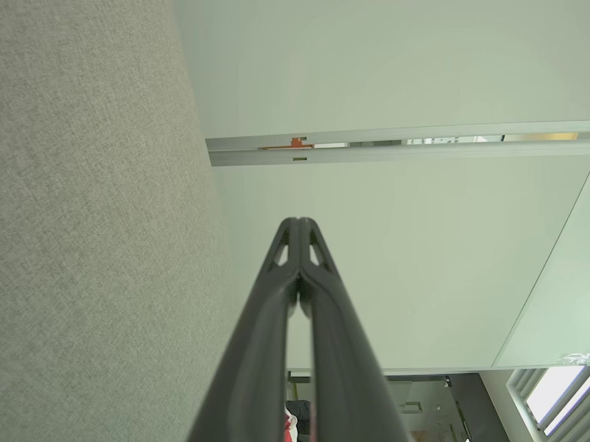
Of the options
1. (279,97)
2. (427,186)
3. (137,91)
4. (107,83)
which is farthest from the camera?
(427,186)

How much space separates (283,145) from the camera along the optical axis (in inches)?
29.22

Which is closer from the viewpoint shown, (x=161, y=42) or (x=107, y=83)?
(x=107, y=83)

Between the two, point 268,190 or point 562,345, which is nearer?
point 268,190

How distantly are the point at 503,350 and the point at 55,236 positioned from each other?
1.45m

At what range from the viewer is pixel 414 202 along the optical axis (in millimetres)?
822

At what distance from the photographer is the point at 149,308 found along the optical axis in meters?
0.25

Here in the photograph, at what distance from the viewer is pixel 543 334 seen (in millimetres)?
1094

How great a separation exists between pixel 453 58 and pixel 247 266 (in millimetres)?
775

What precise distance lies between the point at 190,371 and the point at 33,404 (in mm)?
189

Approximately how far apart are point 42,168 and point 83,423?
0.16m

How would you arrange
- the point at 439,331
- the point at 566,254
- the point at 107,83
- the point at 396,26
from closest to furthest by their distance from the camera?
the point at 107,83 < the point at 396,26 < the point at 566,254 < the point at 439,331

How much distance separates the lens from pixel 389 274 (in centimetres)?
97.2

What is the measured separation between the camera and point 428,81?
2.108 feet

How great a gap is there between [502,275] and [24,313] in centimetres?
113.4

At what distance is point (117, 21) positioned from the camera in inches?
8.69

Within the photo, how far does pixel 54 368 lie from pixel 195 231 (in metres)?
0.20

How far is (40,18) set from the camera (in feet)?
0.50

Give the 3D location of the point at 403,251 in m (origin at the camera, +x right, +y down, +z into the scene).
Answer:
(0.326, 0.091, 0.918)

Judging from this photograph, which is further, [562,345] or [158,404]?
[562,345]

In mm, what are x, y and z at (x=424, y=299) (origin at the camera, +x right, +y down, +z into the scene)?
(434, 263, 1025)

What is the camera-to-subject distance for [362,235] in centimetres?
89.0

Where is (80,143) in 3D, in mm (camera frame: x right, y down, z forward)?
(-135, -49, 182)
